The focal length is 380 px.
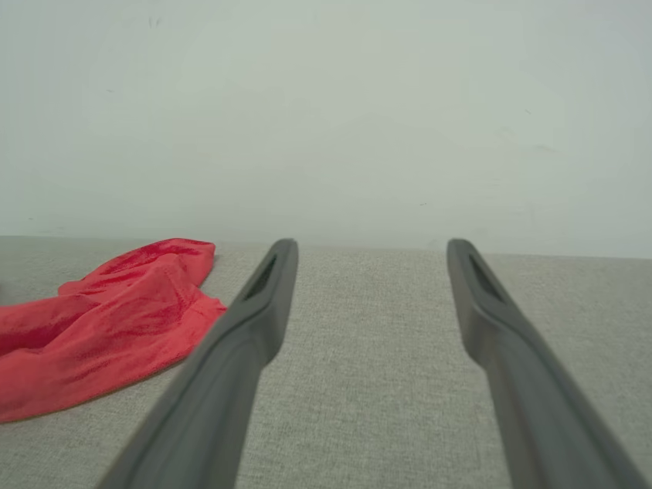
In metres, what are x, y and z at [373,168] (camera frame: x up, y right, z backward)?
(0.114, 0.072, -0.561)

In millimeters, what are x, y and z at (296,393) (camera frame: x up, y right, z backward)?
(-95, -18, -246)

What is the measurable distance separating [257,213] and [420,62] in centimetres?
34.5

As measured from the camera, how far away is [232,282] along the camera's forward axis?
0.371 meters

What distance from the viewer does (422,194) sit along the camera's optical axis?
564mm

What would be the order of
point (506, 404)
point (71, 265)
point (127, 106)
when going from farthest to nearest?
point (127, 106) → point (71, 265) → point (506, 404)

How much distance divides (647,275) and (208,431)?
0.436 metres

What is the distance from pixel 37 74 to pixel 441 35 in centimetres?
61.6

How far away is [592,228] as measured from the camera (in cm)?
52.9

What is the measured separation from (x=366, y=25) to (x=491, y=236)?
358 millimetres

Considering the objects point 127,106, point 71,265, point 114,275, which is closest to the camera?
point 114,275

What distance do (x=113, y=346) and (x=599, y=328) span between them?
0.356 metres

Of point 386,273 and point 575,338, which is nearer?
point 575,338

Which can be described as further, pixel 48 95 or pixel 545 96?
pixel 48 95

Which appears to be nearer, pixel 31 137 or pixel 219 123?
pixel 219 123

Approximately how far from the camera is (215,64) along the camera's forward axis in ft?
1.769

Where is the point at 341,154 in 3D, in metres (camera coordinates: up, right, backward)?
(0.136, 0.023, -0.561)

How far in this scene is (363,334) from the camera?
288 mm

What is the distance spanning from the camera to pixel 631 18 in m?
0.398

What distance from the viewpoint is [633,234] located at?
518mm

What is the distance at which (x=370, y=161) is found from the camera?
55.7 cm

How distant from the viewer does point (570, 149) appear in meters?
0.485

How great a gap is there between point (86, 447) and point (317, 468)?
0.435ft
